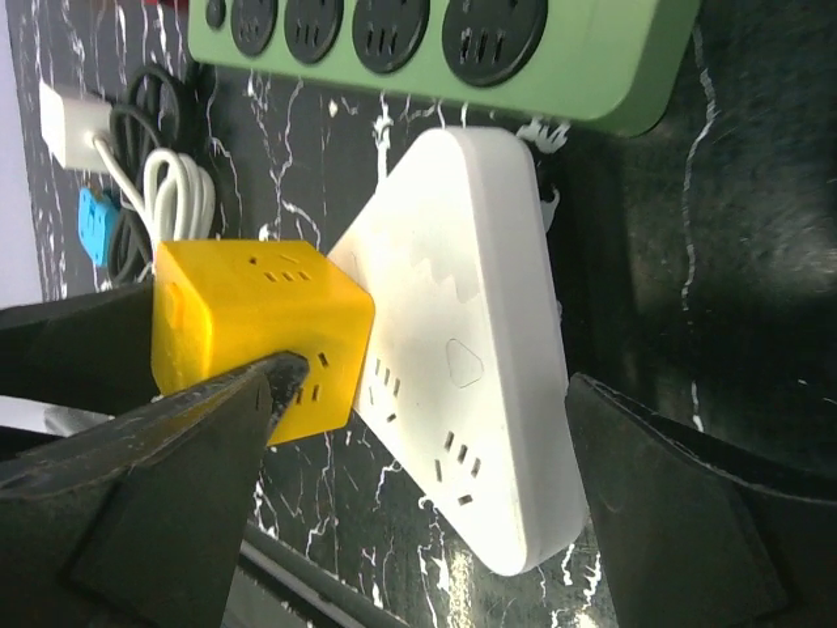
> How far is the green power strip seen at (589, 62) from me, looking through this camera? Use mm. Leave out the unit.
135
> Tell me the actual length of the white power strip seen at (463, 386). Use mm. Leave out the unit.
131
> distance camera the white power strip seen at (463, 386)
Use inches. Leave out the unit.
6.0
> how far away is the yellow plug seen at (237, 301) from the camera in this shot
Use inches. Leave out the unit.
6.1
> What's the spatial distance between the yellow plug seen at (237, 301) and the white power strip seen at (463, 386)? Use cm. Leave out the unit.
7.3
